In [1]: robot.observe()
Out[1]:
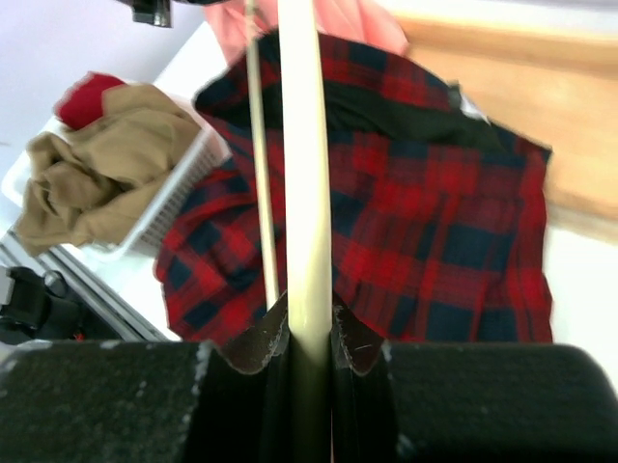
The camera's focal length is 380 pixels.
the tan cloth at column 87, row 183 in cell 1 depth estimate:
47.6 centimeters
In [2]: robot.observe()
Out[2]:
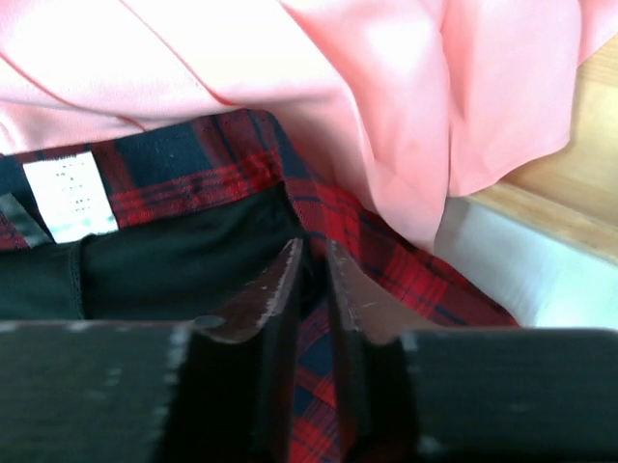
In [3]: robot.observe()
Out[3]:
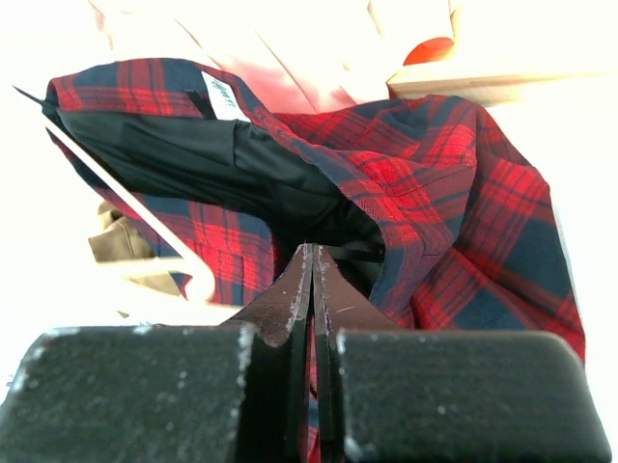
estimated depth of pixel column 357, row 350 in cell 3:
3.6 centimeters
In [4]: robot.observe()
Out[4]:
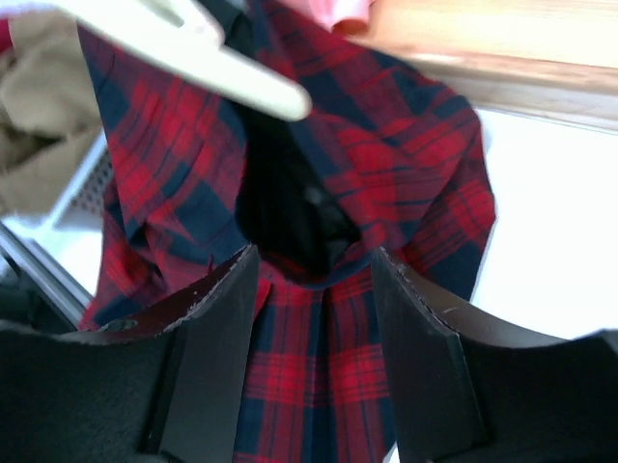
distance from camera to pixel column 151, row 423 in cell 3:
3.3 centimeters
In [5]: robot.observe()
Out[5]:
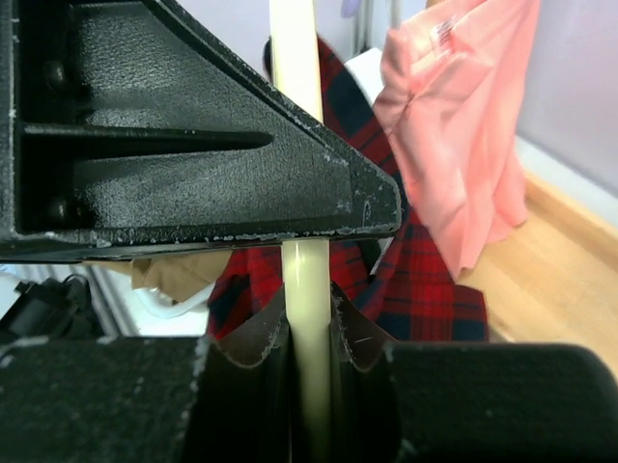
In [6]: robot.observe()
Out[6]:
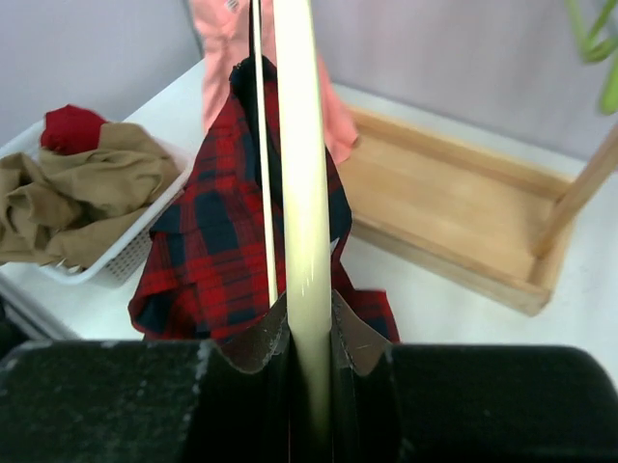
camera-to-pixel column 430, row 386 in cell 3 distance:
3.5 centimeters
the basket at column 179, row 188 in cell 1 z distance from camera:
50.6 centimeters
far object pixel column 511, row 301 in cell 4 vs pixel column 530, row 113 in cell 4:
pixel column 530, row 113 in cell 4
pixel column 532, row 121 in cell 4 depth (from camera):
31.9 centimeters
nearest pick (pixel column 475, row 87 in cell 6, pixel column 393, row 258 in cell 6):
pixel column 393, row 258 in cell 6
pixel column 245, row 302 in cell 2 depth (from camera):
8.3 centimeters
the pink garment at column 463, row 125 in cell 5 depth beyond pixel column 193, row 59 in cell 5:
32.5 centimeters
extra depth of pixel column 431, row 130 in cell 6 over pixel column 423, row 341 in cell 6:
16.2 centimeters
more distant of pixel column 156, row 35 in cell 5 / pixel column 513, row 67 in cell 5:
pixel column 513, row 67 in cell 5
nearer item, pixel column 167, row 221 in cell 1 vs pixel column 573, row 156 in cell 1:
pixel column 573, row 156 in cell 1
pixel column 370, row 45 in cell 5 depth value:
85.9 centimeters
